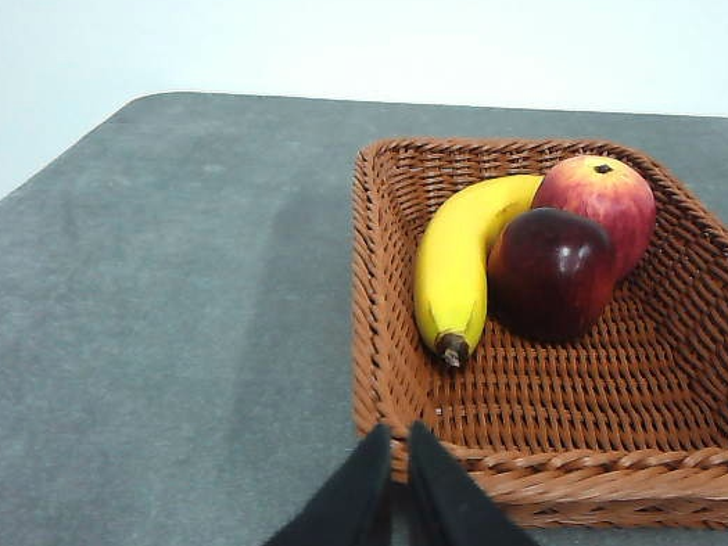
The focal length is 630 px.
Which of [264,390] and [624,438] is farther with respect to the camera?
[264,390]

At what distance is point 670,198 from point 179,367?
287 mm

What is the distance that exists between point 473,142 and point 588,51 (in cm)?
33.2

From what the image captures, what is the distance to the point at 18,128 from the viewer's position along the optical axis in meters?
0.741

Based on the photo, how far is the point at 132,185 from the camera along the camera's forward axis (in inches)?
19.90

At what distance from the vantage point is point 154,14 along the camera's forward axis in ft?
2.200

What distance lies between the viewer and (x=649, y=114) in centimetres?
69.8

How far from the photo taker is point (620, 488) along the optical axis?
0.182m

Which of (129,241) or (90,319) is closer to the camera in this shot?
(90,319)

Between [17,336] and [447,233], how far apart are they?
231mm

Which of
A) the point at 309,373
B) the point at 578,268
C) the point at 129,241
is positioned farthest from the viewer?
the point at 129,241

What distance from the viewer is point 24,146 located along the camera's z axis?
2.473 feet

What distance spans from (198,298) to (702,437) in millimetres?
270

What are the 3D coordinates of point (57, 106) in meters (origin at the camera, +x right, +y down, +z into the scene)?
(-0.338, -0.185, 0.727)

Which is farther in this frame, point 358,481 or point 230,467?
point 230,467

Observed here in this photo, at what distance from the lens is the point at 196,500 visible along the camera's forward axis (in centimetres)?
24.9

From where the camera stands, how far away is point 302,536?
81 mm

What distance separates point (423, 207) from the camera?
0.430 m

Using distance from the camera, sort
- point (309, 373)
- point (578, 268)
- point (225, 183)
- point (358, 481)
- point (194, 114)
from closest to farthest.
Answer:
point (358, 481)
point (578, 268)
point (309, 373)
point (225, 183)
point (194, 114)

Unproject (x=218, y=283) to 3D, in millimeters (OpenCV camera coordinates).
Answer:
(-88, 6, 386)

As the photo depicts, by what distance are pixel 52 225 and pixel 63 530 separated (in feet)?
0.863

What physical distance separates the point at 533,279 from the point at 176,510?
0.608 feet

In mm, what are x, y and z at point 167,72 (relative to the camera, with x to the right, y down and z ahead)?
(-212, -216, 703)
